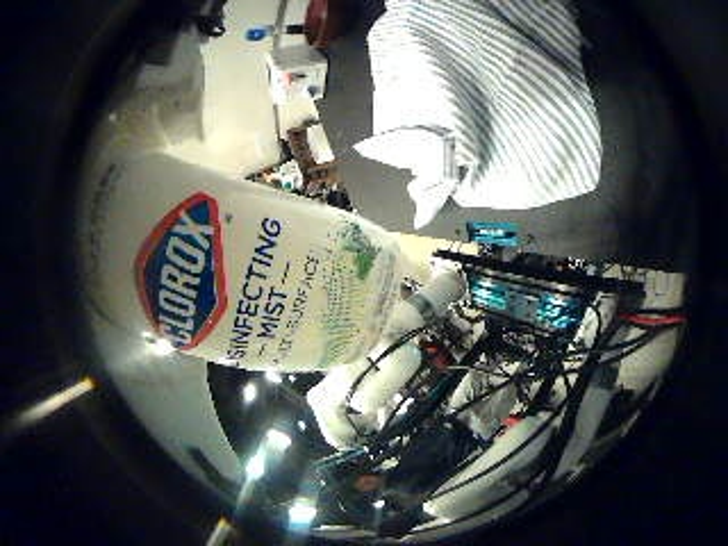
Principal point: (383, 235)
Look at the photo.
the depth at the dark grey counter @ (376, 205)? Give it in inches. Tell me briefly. Somewhere near 22 inches.
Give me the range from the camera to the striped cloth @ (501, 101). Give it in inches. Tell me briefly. Looks like 5 inches.
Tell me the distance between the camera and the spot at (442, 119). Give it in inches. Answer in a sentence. I'd say 9 inches.
